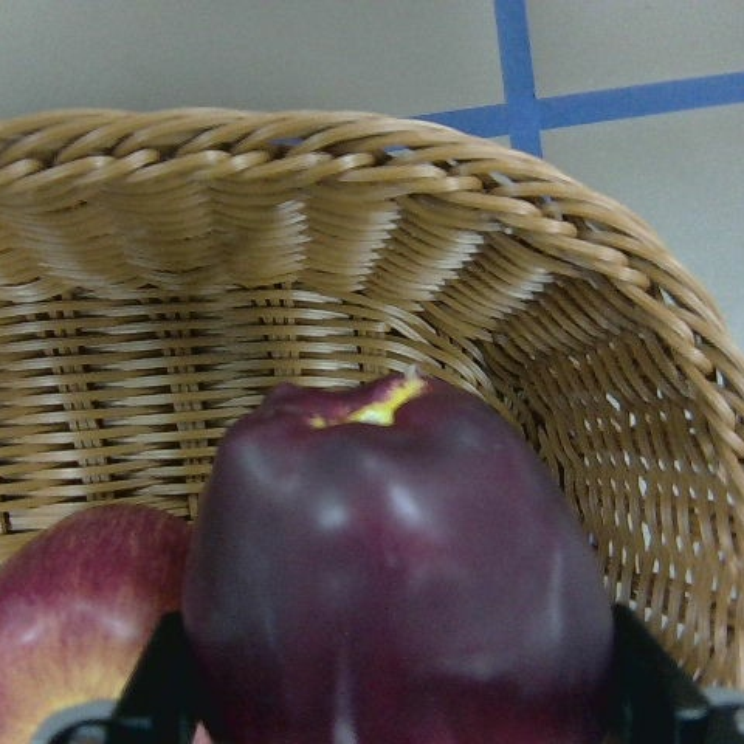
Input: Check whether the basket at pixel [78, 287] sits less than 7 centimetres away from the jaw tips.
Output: No
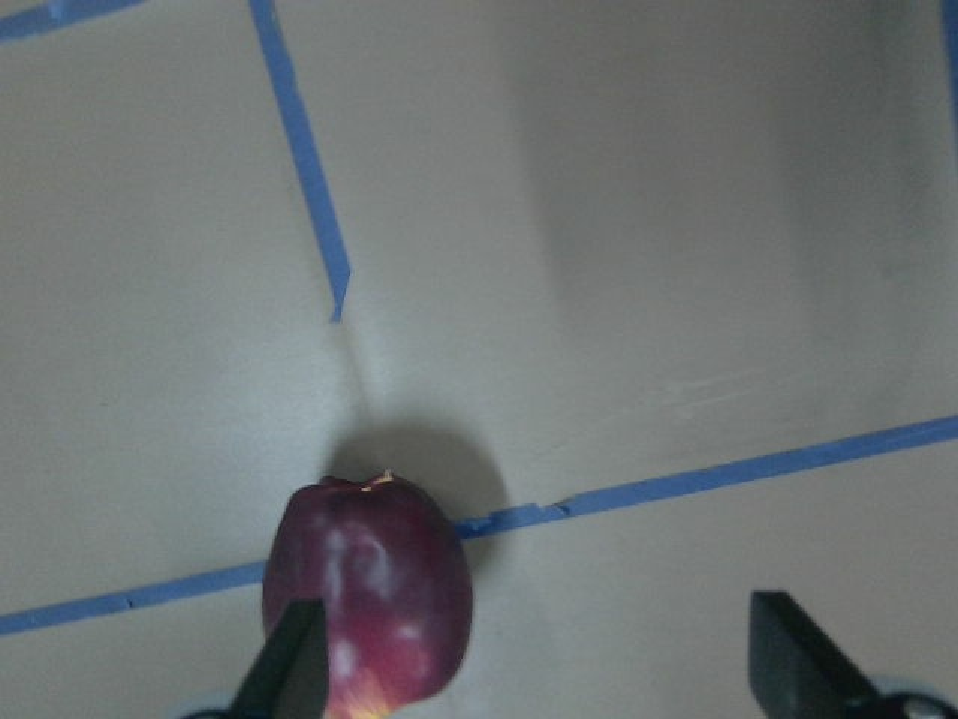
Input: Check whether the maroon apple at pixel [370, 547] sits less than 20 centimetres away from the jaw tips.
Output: Yes
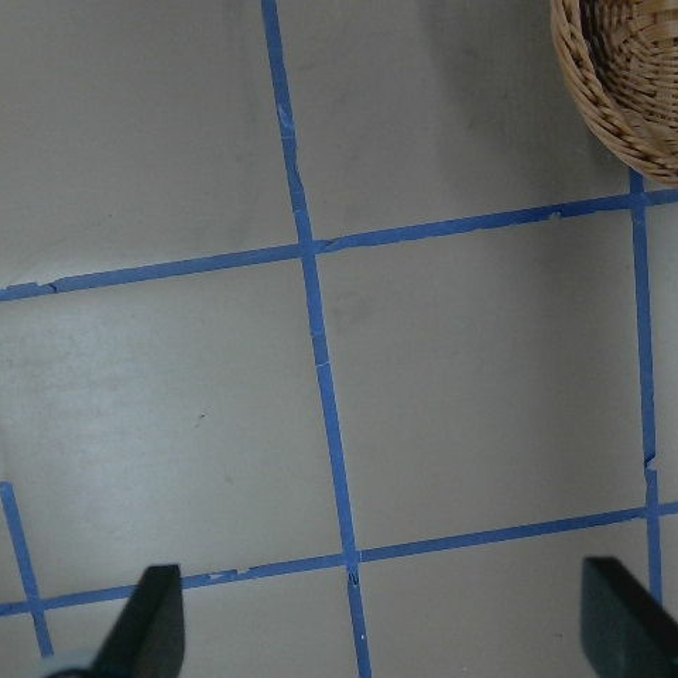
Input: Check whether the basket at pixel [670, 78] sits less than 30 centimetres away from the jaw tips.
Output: No
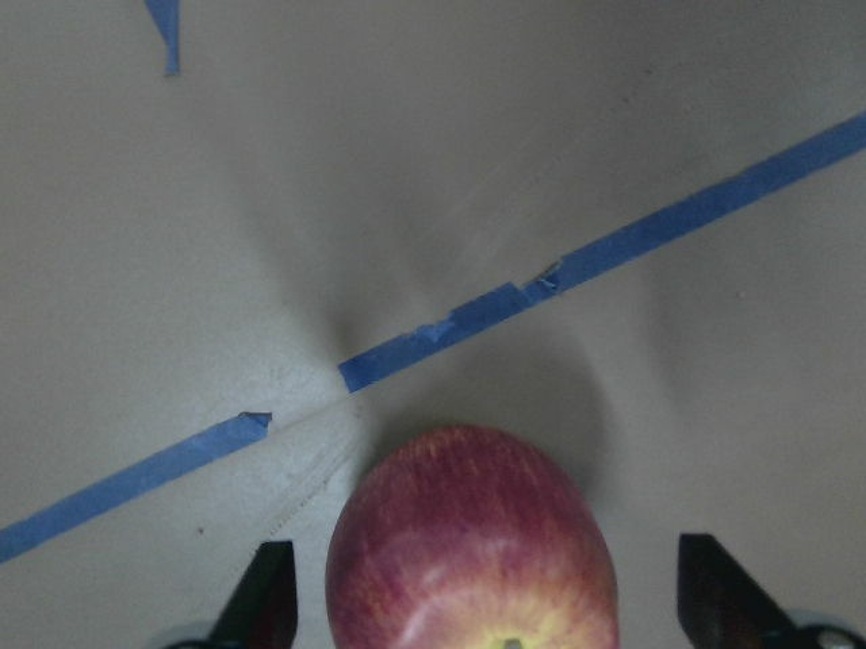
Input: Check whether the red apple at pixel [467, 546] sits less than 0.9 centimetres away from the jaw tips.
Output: No
